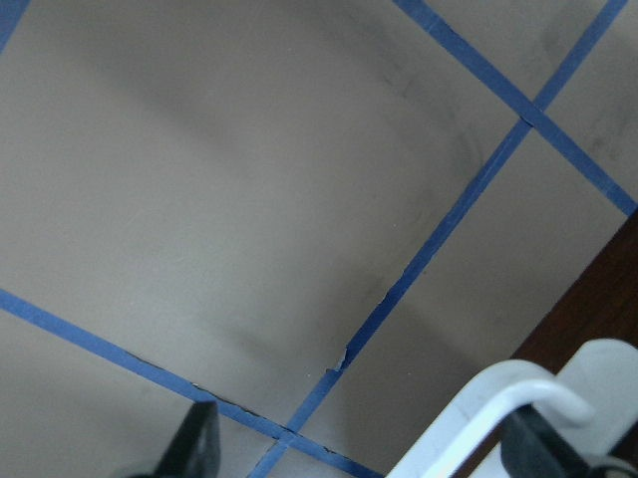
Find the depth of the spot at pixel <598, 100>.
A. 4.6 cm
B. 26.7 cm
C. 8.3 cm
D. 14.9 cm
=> B
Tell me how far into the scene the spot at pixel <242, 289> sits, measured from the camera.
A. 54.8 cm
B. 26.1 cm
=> B
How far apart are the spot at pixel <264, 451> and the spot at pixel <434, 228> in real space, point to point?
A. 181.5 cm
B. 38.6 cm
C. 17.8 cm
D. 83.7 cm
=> C
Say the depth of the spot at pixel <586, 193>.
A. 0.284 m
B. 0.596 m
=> A
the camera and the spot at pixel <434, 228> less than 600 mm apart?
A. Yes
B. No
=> A
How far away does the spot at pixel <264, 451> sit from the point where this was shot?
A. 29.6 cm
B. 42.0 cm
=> A
